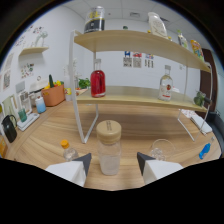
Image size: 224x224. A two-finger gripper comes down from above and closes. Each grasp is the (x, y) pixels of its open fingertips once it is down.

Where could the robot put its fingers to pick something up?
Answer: [[92, 142], [126, 141]]

